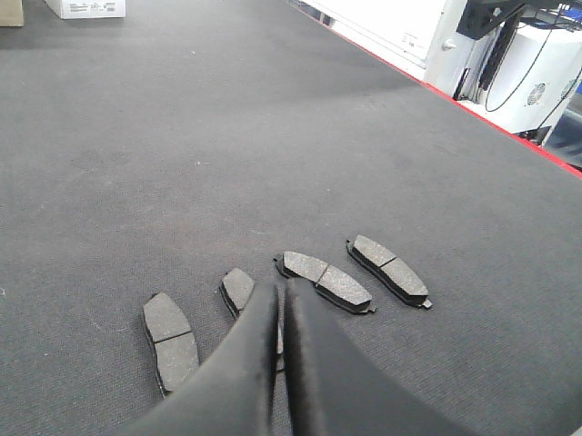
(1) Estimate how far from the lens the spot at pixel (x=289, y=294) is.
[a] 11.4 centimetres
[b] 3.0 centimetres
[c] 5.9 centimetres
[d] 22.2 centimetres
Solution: a
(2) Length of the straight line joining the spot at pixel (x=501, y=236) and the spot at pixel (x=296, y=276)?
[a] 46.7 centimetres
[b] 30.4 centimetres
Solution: b
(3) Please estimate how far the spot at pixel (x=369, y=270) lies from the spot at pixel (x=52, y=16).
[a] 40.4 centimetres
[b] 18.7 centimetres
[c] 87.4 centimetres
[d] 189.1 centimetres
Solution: c
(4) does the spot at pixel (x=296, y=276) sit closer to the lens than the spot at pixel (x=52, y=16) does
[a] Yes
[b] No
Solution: a
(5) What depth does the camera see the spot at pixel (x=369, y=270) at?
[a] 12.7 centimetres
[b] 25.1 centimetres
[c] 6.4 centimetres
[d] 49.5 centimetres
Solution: d
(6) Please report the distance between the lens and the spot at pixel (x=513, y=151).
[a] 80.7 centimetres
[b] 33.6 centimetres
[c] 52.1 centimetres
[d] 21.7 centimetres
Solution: a
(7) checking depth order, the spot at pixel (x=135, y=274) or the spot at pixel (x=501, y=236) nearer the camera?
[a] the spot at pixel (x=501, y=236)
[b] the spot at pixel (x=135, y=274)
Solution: b
